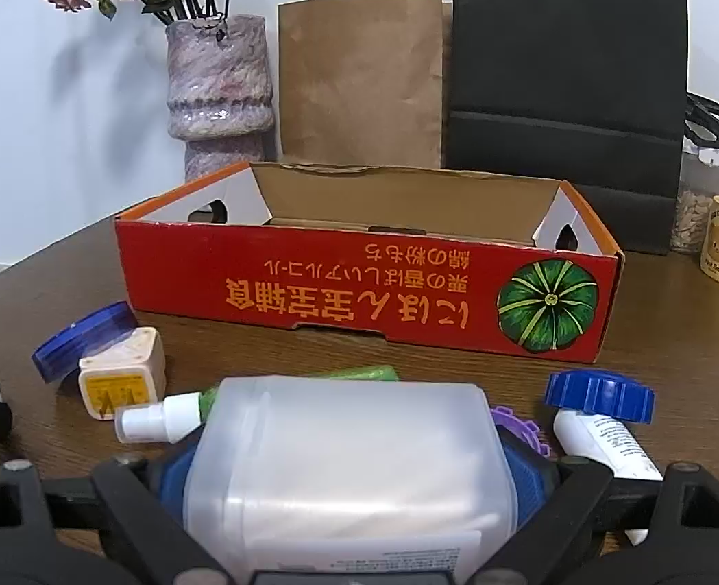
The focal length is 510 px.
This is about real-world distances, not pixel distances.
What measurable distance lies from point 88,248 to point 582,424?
0.50 meters

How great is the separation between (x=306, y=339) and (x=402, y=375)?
2.75 inches

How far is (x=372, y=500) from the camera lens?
0.09 m

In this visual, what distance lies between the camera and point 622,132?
1.493 ft

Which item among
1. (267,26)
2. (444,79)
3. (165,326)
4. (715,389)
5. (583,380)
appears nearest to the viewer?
(583,380)

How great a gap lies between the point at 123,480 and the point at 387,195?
453 mm

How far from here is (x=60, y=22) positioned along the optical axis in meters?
0.66

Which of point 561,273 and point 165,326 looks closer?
point 561,273

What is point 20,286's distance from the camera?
405 millimetres

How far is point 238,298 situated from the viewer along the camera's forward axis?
32.6cm

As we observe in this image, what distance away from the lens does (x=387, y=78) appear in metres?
0.54

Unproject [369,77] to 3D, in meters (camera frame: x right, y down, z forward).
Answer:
(0.012, -0.245, 0.544)

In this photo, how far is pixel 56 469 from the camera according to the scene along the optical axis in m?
0.20

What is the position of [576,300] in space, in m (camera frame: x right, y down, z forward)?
(0.124, 0.004, 0.273)

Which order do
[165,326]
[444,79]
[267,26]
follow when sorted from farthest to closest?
[267,26], [444,79], [165,326]

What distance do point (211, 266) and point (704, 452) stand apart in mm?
310

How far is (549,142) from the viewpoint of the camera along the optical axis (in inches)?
18.98

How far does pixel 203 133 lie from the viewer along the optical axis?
1.808ft

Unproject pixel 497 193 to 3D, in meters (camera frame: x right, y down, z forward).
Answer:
(0.133, -0.096, 0.477)

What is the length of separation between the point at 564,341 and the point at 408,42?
395 mm

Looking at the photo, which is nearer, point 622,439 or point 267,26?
point 622,439

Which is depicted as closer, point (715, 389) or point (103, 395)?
point (103, 395)

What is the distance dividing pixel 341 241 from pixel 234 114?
13.46 inches
